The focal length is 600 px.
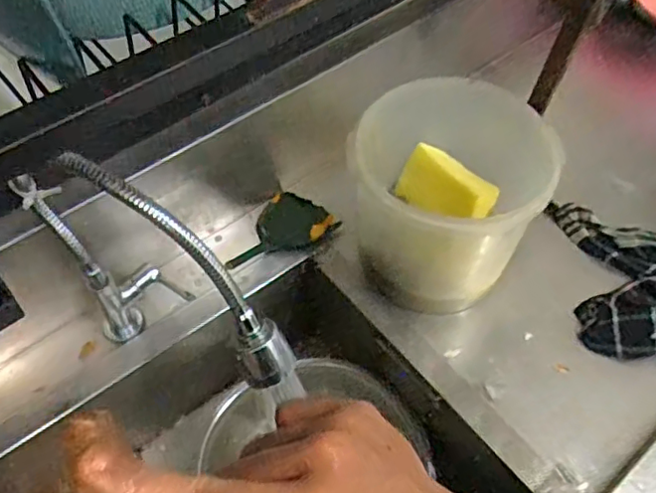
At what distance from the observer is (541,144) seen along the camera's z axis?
2.192ft

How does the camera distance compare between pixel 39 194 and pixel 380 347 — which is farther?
pixel 380 347

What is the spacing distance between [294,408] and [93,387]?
45.8cm

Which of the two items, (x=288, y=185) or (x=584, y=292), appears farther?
(x=288, y=185)

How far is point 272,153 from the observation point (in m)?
0.82

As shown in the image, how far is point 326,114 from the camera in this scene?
813mm

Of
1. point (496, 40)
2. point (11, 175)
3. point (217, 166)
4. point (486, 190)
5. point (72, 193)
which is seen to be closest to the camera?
point (11, 175)

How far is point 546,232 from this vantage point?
0.79m

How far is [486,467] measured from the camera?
25.57 inches

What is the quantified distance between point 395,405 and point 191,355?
11.16 inches

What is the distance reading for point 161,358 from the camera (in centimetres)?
81.4

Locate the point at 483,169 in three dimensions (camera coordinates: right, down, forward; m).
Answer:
(0.192, -0.095, 0.741)

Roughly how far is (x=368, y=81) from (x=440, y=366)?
0.39 meters

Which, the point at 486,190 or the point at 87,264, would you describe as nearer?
the point at 87,264

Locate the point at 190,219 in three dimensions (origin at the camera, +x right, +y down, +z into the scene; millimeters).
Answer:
(-182, -36, 793)

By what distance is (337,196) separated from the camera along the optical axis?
0.83m

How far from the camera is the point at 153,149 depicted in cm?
61.8

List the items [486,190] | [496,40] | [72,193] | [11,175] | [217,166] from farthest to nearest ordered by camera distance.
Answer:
1. [496,40]
2. [217,166]
3. [486,190]
4. [72,193]
5. [11,175]

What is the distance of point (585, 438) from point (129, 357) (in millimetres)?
513

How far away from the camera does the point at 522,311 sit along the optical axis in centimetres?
71.2

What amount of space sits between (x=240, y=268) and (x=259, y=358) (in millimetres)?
254

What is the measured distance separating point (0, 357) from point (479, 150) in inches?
23.21

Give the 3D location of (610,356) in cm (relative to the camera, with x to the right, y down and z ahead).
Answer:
(32.2, 12.5, 68.3)
